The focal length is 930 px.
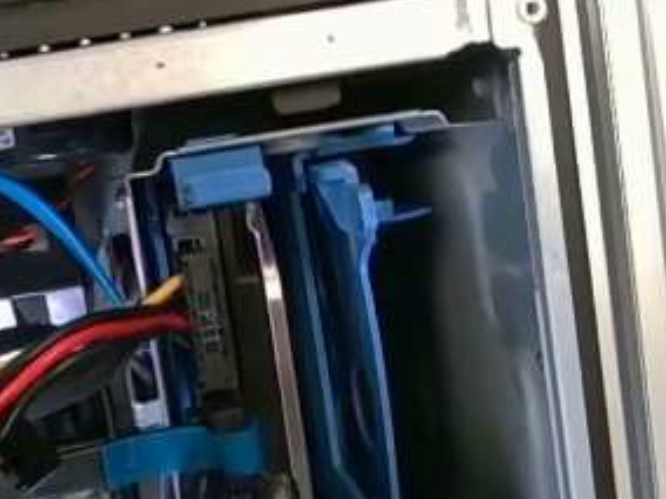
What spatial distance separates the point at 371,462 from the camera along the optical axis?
0.682ft

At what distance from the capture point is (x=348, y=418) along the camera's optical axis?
0.705 feet

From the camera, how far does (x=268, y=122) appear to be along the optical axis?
0.17m

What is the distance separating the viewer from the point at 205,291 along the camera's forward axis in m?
0.16

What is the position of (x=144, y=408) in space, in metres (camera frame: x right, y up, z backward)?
(-0.045, -0.038, -0.218)

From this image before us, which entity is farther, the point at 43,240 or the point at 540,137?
the point at 43,240

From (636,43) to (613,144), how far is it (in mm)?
37

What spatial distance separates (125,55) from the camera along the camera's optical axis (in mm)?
145

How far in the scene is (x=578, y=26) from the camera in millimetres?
350

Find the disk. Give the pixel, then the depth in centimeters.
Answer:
(245,357), 17.3 centimeters

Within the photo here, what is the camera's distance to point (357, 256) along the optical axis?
0.636ft

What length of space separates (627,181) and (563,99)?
0.676 feet

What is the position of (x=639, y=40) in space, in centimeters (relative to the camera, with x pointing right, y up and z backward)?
(10.8, 7.5, -35.4)

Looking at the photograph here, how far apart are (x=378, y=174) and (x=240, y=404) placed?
67 millimetres

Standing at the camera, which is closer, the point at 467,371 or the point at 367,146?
the point at 367,146

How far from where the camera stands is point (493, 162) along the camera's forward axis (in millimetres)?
184

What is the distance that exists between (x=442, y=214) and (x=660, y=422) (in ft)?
0.64

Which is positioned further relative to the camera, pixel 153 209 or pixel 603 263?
pixel 603 263
